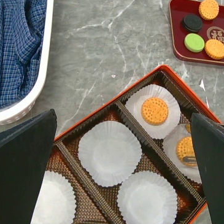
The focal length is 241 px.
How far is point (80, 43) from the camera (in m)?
0.458
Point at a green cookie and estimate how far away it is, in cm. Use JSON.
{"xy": [194, 42], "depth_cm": 50.5}
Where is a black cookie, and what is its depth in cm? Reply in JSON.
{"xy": [192, 22], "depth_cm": 52.9}
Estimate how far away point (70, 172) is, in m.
0.342
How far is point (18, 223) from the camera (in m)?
0.102
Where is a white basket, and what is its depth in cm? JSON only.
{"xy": [46, 32], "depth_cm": 35.1}
